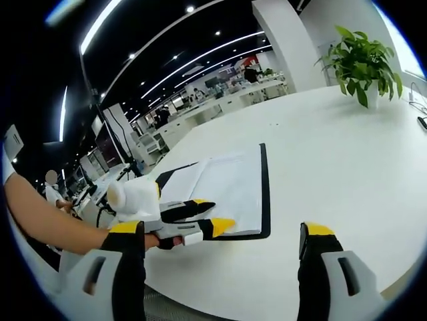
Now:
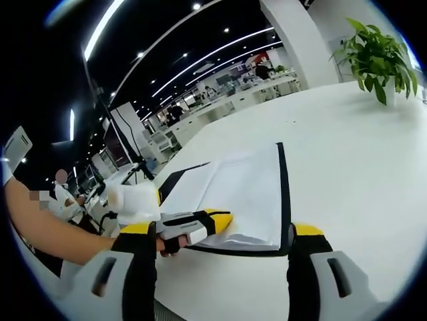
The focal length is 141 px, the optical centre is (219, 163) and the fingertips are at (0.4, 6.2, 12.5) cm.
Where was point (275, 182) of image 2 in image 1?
[256, 180]
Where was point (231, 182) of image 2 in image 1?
[217, 180]
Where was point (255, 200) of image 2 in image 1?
[238, 195]
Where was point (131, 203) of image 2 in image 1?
[133, 200]
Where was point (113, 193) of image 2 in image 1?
[114, 190]
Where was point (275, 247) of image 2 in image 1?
[257, 231]
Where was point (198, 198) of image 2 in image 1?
[187, 196]
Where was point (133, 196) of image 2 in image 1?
[134, 192]
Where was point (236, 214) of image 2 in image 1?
[222, 208]
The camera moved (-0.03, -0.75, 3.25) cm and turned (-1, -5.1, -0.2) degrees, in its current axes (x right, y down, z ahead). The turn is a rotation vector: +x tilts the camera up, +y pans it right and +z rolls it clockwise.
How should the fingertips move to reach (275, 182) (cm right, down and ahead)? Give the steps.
In image 1: (256, 180)
Lens distortion: small
Corrected for the turn = (256, 180) rotated by (1, 5.1, 0.2) degrees = (270, 178)
Disparity in x = 270 − 275 = -5 px, too small to triangulate
Depth by eye ≈ 26.6 cm
Right of the camera ≈ 11.3 cm
Down from the camera ≈ 3.9 cm
Offset = (right, down, depth) − fingertips = (11.3, 3.9, 26.6) − (0.4, 6.2, 12.5) = (10.9, -2.3, 14.1) cm
Would the fingertips close on that exact spot? no
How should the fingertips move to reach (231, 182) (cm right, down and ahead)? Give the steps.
In image 1: (217, 180)
Lens distortion: small
Corrected for the turn = (217, 180) rotated by (1, 5.1, 0.2) degrees = (230, 178)
Disparity in y = 178 − 182 = -4 px, too small to triangulate
Depth by eye ≈ 33.7 cm
Right of the camera ≈ 2.9 cm
Down from the camera ≈ 4.7 cm
Offset = (right, down, depth) − fingertips = (2.9, 4.7, 33.7) − (0.4, 6.2, 12.5) = (2.5, -1.5, 21.2) cm
Would the fingertips close on that exact spot? no
